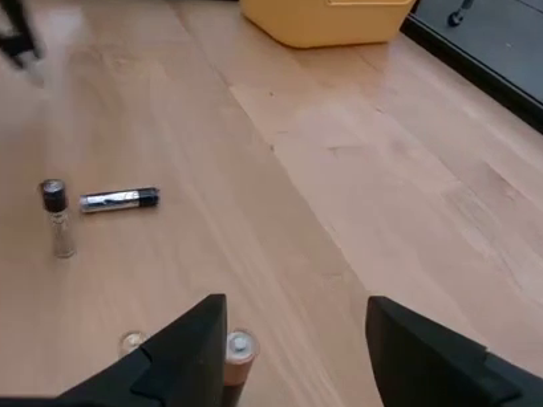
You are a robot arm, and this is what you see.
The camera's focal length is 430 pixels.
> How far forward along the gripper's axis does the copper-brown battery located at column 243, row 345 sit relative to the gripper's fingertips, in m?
0.028
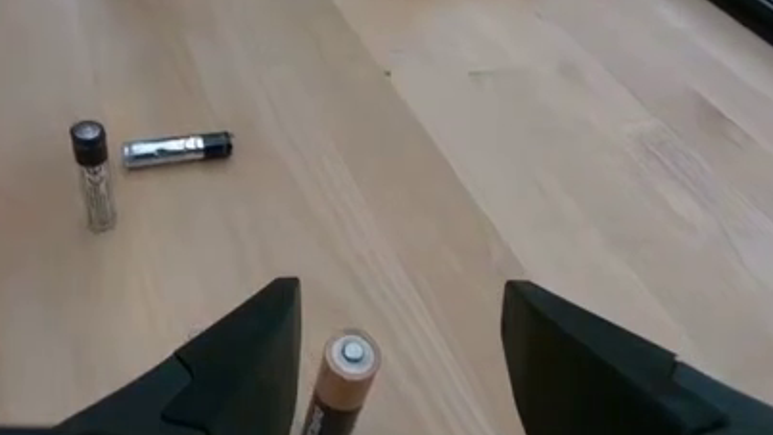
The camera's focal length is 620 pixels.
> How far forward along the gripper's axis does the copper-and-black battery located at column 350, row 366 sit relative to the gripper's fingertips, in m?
0.027
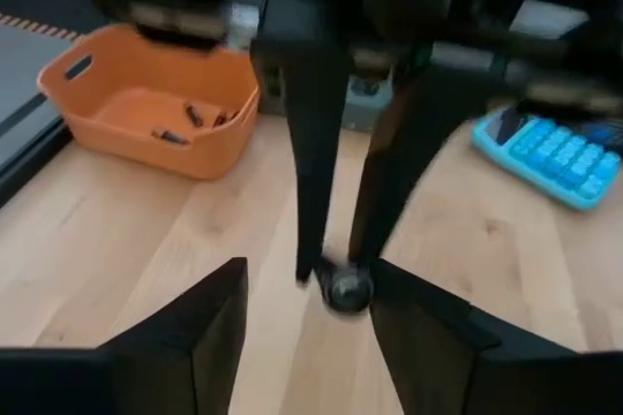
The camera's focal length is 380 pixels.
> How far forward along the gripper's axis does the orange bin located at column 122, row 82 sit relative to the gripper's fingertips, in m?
0.383
